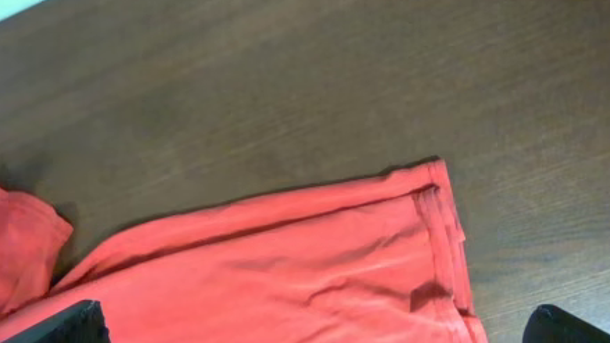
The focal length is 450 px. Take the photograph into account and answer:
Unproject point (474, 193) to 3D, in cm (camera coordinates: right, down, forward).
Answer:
(14.3, 1.9, 37.7)

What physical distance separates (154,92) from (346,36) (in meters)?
0.198

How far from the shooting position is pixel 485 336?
361 millimetres

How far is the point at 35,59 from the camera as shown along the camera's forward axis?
1.610 ft

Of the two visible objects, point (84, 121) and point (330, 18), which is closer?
point (330, 18)

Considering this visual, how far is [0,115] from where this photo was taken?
0.490 metres

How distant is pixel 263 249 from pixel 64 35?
320 millimetres

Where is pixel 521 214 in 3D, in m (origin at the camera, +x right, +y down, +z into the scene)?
(0.179, 0.035, 0.367)

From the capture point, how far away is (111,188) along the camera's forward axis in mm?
450

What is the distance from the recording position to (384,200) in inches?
15.45

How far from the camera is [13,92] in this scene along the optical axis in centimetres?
49.1

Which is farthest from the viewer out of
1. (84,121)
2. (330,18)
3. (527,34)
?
(84,121)

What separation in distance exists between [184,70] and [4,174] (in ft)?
0.733

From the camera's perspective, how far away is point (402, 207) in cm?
38.7

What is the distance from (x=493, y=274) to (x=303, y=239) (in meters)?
0.162

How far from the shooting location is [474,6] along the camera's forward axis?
39.8 centimetres

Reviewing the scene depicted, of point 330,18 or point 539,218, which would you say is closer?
point 539,218

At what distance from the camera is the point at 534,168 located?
37.0cm

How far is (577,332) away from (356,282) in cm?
31.7

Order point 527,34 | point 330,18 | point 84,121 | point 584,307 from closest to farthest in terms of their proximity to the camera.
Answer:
point 584,307
point 527,34
point 330,18
point 84,121

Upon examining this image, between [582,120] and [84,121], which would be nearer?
[582,120]

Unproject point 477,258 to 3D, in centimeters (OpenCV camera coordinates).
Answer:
(14.2, 7.2, 37.0)

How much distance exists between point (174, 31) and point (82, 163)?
0.536 ft
